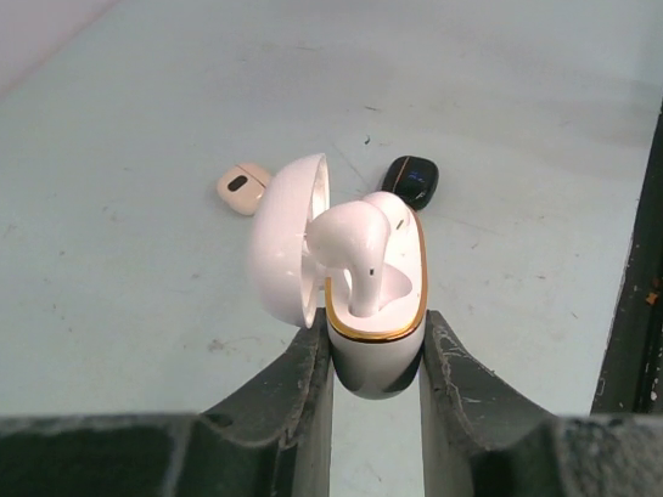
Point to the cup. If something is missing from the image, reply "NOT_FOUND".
NOT_FOUND
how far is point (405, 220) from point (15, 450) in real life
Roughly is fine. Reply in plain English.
Between point (15, 450) and point (405, 220), the distance is 10 centimeters.
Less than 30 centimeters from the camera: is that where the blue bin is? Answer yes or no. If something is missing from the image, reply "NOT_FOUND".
NOT_FOUND
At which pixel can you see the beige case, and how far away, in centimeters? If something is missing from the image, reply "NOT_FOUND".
(241, 187), 47 centimeters
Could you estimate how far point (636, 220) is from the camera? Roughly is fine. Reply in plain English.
Relative to the camera, point (636, 220) sits at a depth of 40 centimeters.
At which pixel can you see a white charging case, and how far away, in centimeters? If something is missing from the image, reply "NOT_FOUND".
(374, 328), 11 centimeters
